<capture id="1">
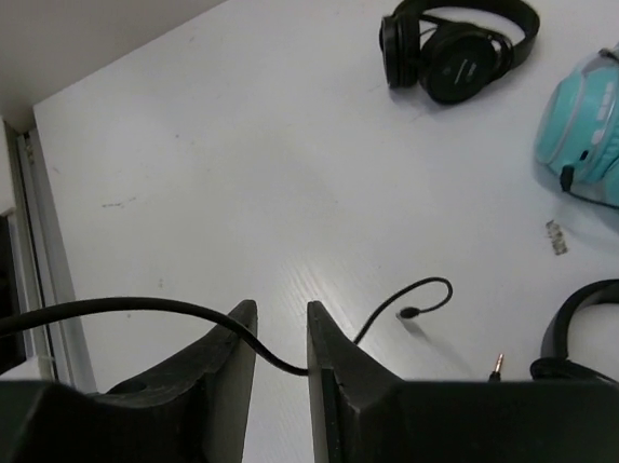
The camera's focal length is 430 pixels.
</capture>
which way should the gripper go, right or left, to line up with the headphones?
right
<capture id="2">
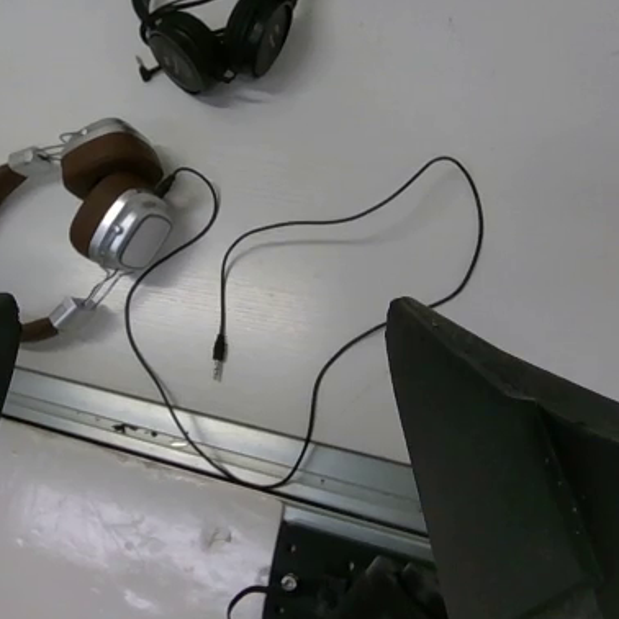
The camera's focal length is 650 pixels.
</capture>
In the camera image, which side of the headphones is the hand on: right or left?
right
